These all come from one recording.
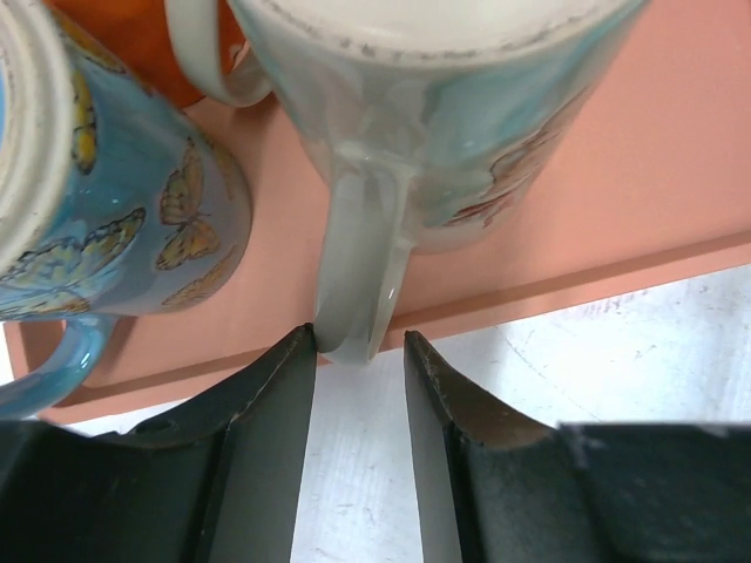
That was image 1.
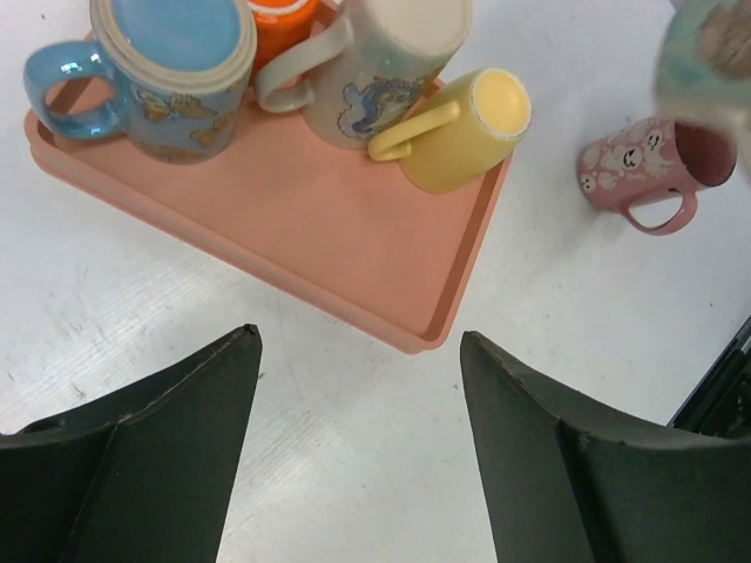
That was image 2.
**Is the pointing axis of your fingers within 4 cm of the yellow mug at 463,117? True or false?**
False

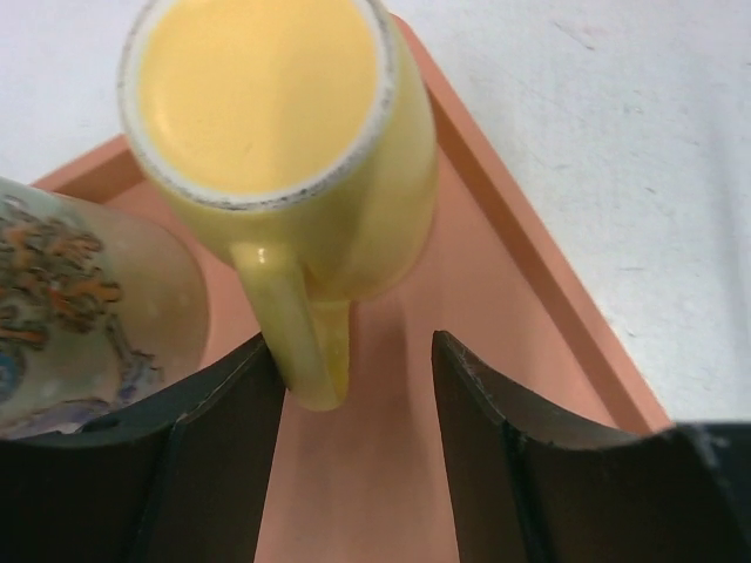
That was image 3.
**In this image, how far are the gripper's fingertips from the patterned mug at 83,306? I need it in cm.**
About 7.7 cm

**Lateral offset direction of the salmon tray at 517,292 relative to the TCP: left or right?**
Right

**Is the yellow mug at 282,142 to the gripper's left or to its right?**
Left

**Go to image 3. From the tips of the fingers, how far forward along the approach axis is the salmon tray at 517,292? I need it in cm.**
About 3.2 cm

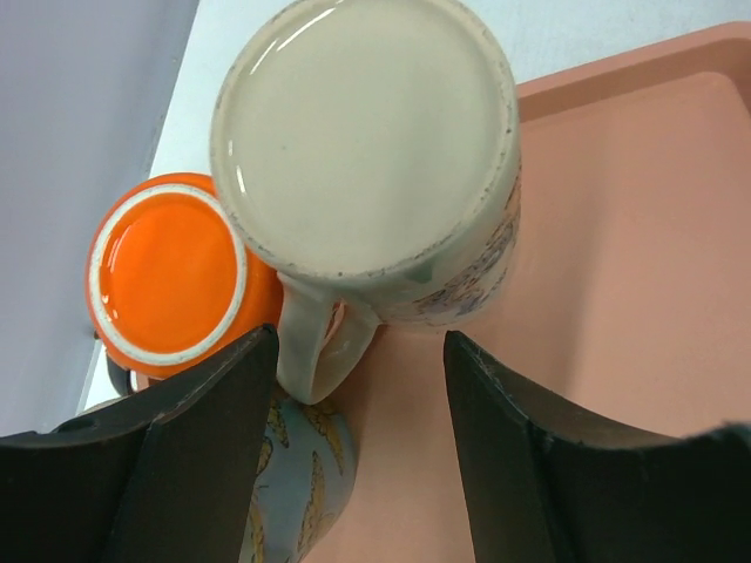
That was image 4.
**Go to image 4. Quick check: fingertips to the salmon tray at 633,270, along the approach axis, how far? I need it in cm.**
About 6.3 cm

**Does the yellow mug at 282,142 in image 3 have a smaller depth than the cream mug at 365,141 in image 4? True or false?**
True

